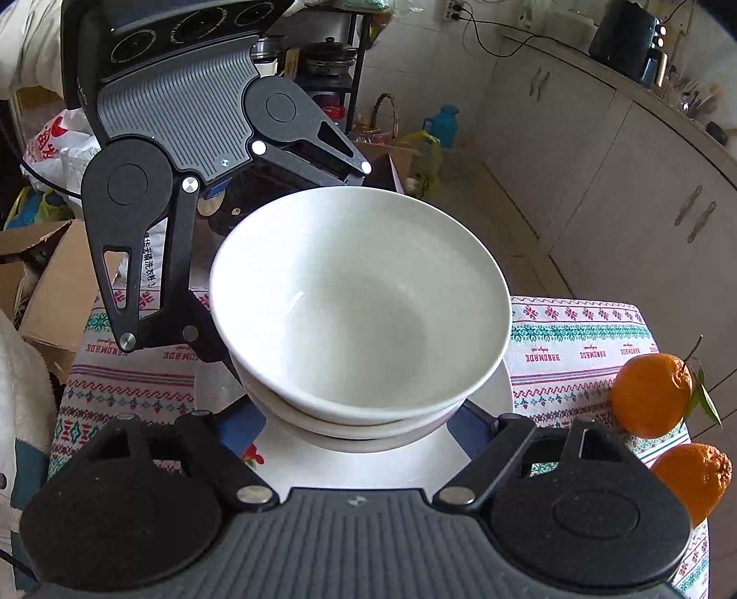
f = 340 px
Need depth of the metal shelf rack @ (353,93) from the camera.
approx. 42.8 inches

Is pixel (357,240) more remote from the camera than pixel (212,398)?
no

How far is pixel (206,420) from where the picture was taken?
approx. 3.8 inches

nearer the camera? pixel (171,444) or pixel (447,294)
pixel (171,444)

How far into the scene is pixel (469,178), counting from the camera?
approx. 60.4 inches

Distance, pixel (469,178) to the metal shelf rack @ (353,93)?
approx. 29.1 inches

Let me check the distance from pixel (212,398) to pixel (171,444).
approx. 3.6 inches

